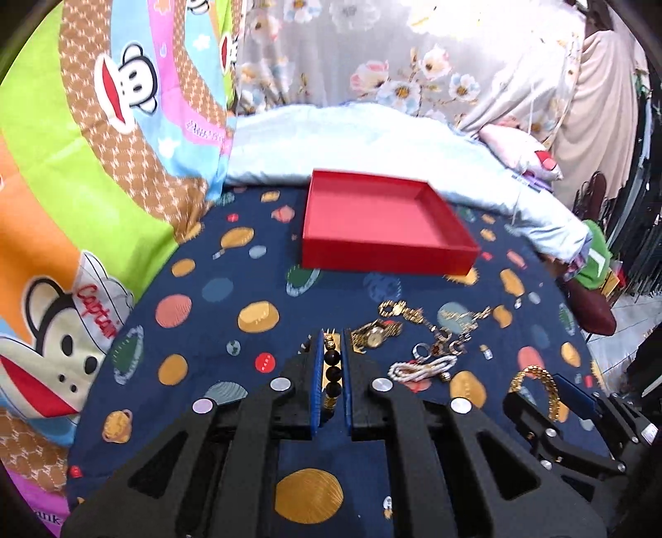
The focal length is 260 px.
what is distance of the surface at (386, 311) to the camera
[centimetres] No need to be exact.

Roughly 29 cm.

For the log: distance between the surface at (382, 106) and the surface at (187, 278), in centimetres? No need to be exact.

117 cm or so.

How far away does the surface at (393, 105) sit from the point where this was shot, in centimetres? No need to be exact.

Depth: 104 cm.

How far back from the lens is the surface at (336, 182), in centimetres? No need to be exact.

Close to 48 cm.

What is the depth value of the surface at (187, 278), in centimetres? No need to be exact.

It's roughly 30 cm from the lens.

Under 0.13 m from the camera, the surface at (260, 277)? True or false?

false

